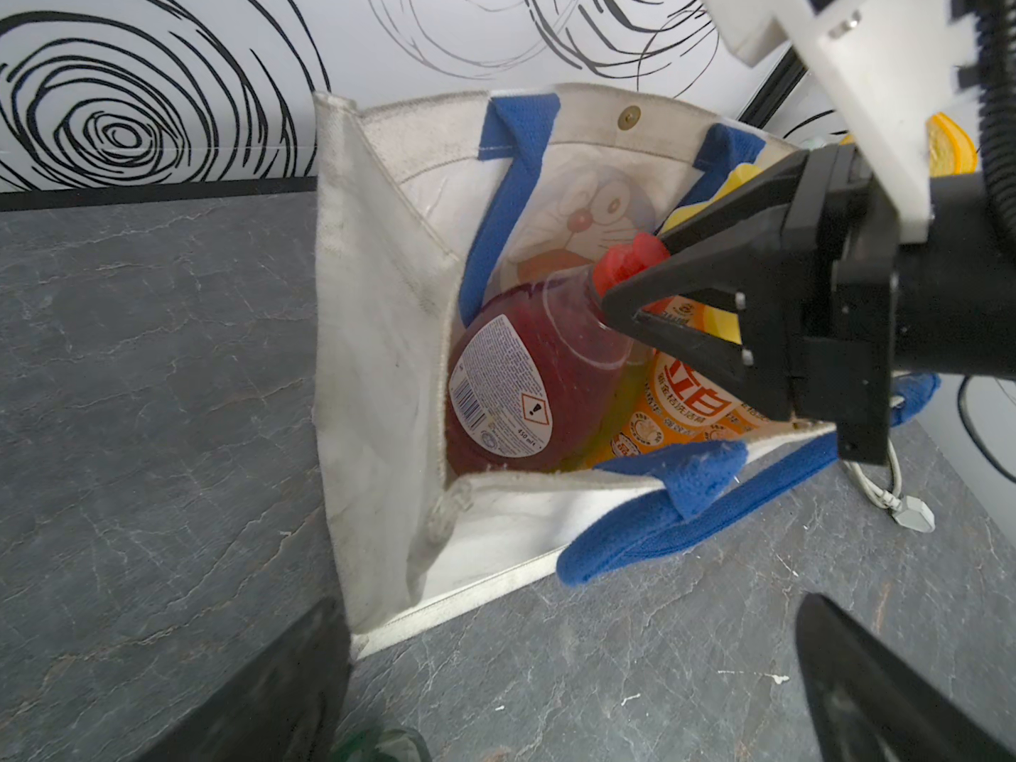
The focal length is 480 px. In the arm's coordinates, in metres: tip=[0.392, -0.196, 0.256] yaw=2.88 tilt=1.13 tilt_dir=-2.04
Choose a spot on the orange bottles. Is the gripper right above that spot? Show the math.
Orange bottles: pixel (692, 406)
Going straight down, the gripper lands at: (403, 676)
Error right in the picture ≈ 0.118 m
Error up in the picture ≈ 0.116 m
Picture right, in the arm's axes = (cos(yaw), sin(yaw)) = (cos(2.88), sin(2.88)) = (-0.966, 0.259)
Picture up, in the arm's axes = (-sin(yaw), cos(yaw)) = (-0.259, -0.966)
Move = error right * picture right + error up * picture up = 0.118 * (-0.966, 0.259) + 0.116 * (-0.259, -0.966) = (-0.144, -0.081) m
Target = tip + move = (0.392, -0.196) + (-0.144, -0.081) = (0.248, -0.277) m
Length of the move = sqrt((-0.144)^2 + (-0.081)^2) = 0.165 m
Lined up (within 0.02 m)? 0.165 >= 0.02, so no
